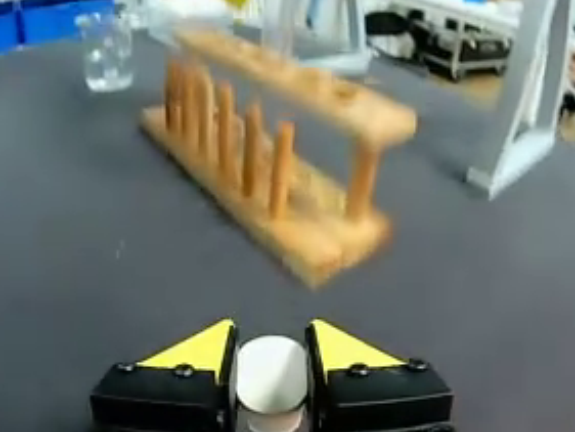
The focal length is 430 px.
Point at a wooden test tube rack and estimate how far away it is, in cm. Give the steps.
Location: (322, 224)
Endpoints: (243, 224), (313, 67)
Span in pixels = √((313 - 243)² + (224 - 67)²) = 172 px
Real span ≈ 10.8 cm
Depth = focal length × real span / span in pixels = 430 × 10.8 / 172 = 27.0 cm
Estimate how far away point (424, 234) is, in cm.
27.2
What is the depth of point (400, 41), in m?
3.139
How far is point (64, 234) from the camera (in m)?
0.252
